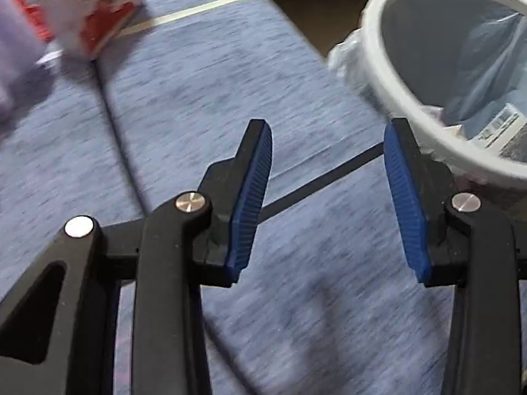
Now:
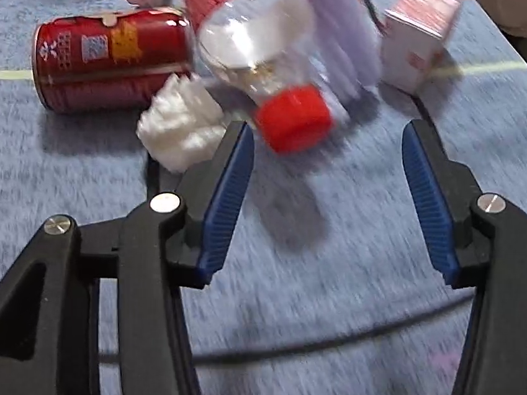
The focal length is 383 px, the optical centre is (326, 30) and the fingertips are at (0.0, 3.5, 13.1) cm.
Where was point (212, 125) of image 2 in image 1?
out of view
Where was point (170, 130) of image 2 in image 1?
out of view
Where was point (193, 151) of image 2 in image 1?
out of view
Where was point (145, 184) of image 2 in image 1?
out of view
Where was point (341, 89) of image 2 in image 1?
[2, 73]
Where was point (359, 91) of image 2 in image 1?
[22, 71]
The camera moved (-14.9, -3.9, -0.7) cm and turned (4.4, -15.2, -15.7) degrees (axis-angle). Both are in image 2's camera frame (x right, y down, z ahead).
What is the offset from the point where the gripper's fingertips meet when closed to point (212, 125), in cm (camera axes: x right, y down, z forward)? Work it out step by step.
Match in image 1: out of view, so can't triangulate
Estimated depth ≈ 16.4 cm
Right of the camera ≈ -5.1 cm
Down from the camera ≈ 4.3 cm
From the fingertips = (right, down, depth) - fingertips = (-5.1, 4.3, 16.4) - (0.0, 3.5, 13.1) = (-5.1, 0.8, 3.3) cm
Between the fingers? no
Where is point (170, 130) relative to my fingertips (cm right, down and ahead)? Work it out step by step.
Match in image 1: out of view, so can't triangulate
Estimated depth ≈ 15.3 cm
Right of the camera ≈ -6.8 cm
Down from the camera ≈ 4.3 cm
From the fingertips = (right, down, depth) - fingertips = (-6.8, 4.3, 15.3) - (0.0, 3.5, 13.1) = (-6.8, 0.8, 2.2) cm
Between the fingers? no
